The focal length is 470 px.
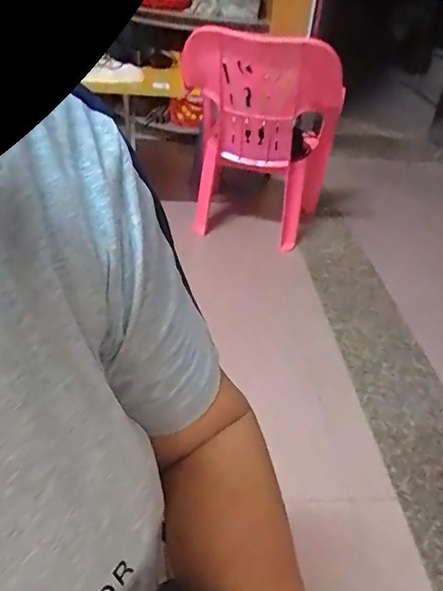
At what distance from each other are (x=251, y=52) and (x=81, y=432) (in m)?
1.23

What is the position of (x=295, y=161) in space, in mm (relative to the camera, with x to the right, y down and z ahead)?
(243, -443, 1540)

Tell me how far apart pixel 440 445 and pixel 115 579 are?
3.472 feet

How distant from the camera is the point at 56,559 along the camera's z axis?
0.20m

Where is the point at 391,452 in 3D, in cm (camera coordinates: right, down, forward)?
(39.2, 36.2, 107.9)

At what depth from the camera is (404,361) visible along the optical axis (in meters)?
1.31

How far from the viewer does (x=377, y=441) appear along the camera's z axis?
43.32 inches

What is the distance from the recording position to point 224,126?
4.519ft

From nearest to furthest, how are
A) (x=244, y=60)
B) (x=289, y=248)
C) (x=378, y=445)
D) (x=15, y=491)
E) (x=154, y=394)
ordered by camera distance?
(x=15, y=491) → (x=154, y=394) → (x=378, y=445) → (x=244, y=60) → (x=289, y=248)

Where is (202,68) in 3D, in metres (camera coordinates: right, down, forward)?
(-0.053, -0.643, 1.325)

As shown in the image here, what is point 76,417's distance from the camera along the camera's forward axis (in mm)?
207

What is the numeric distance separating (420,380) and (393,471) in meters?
0.31

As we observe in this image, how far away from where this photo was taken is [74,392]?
0.20m

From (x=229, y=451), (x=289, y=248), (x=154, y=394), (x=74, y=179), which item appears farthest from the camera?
(x=289, y=248)

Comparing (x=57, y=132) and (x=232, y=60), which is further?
(x=232, y=60)

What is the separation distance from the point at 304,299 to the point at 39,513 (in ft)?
4.44

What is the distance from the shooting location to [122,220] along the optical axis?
0.23 metres

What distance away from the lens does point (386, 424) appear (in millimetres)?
1117

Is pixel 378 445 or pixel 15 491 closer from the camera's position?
pixel 15 491

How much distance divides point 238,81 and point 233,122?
0.400 ft

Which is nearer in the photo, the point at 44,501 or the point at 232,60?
the point at 44,501

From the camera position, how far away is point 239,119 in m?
1.34

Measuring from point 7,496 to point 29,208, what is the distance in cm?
11.5
